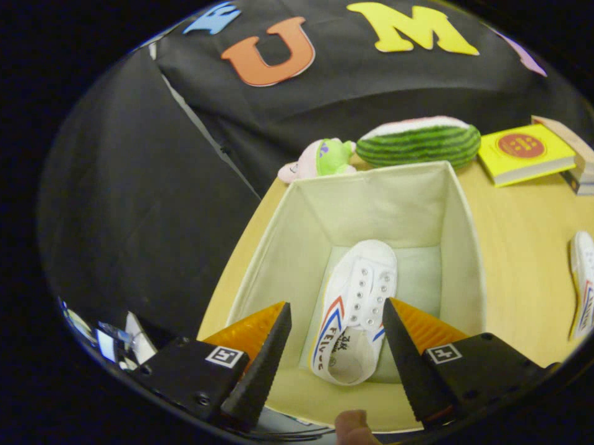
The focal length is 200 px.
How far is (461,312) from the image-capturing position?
106 mm

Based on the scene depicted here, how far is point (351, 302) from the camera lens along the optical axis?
0.220m

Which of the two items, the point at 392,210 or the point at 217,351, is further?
the point at 392,210

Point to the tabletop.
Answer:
(520, 247)

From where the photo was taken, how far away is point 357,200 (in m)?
0.249

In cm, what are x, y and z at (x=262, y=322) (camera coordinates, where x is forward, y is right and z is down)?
(11.5, -2.6, 7.5)

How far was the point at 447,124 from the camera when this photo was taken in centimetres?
26.5

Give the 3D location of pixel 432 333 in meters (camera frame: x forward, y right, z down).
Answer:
(0.074, 0.071, 0.072)

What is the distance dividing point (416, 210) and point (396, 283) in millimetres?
116

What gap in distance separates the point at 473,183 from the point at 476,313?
382 millimetres

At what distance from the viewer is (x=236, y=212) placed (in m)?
0.874

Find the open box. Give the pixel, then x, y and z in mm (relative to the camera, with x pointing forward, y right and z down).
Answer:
(461, 247), at (133, 147, 26)

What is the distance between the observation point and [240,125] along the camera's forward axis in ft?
2.192

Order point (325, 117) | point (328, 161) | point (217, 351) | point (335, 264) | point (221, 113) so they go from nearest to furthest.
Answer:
point (217, 351) → point (335, 264) → point (328, 161) → point (325, 117) → point (221, 113)

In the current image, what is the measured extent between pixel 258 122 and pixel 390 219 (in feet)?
2.072

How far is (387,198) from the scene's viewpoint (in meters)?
0.225

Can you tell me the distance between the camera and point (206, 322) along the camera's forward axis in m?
0.355

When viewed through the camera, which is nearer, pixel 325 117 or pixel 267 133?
pixel 325 117

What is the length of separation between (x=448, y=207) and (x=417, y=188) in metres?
0.046
